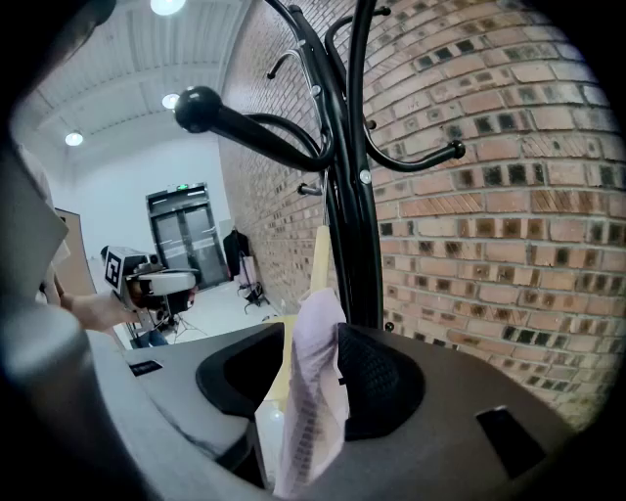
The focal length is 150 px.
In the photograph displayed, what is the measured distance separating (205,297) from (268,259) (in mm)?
3439

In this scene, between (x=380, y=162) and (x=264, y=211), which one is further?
(x=264, y=211)

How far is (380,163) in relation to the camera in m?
0.128

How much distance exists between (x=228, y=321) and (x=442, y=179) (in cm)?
341.6

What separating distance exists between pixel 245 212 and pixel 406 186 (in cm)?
224.4

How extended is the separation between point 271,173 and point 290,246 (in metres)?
0.614

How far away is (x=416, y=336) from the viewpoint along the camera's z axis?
0.477m

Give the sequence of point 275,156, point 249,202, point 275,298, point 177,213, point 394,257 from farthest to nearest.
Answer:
1. point 177,213
2. point 275,298
3. point 249,202
4. point 394,257
5. point 275,156

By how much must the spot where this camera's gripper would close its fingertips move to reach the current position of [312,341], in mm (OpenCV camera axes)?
(7, 11, -12)

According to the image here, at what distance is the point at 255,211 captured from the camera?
170.0cm

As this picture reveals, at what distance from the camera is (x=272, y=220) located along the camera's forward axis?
4.391ft

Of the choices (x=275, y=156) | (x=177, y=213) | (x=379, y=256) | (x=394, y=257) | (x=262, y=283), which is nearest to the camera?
(x=275, y=156)

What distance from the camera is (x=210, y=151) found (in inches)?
133.78

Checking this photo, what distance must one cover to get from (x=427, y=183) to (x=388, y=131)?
8.23 inches

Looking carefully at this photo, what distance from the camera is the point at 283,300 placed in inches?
71.33

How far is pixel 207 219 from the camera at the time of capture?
3.796 metres

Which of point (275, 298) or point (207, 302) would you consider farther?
point (207, 302)

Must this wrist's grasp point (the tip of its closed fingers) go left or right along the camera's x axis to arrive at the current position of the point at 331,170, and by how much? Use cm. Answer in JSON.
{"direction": "right", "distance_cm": 2.3}

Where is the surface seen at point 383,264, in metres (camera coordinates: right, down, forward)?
(0.277, 0.050, 0.539)

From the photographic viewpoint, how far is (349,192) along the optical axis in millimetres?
119

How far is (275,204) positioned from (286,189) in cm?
25.1

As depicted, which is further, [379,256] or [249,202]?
[249,202]

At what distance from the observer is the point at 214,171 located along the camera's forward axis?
140.75 inches

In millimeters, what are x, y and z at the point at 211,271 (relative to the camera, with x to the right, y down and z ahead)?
(-3197, 626, 4138)

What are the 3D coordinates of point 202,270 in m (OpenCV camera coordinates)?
(-3.440, 0.589, 4.001)

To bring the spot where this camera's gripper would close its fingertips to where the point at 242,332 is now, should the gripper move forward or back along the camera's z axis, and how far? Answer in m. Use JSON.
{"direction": "back", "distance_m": 0.031}

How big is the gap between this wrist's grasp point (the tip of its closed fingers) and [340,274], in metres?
0.054
